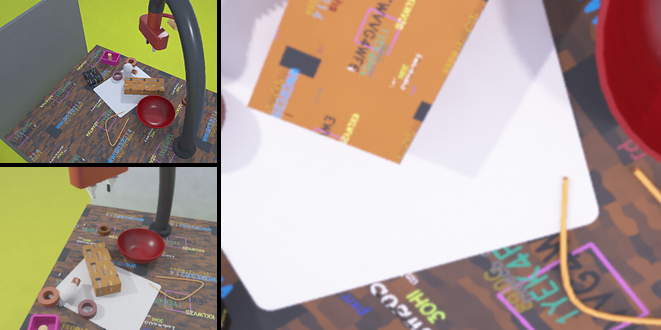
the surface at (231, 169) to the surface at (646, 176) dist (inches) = 9.3
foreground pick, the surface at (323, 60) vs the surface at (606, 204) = surface at (323, 60)
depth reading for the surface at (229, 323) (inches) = 18.6
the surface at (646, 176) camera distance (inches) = 16.8
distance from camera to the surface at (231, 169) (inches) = 16.3
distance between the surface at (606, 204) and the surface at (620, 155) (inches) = 1.4
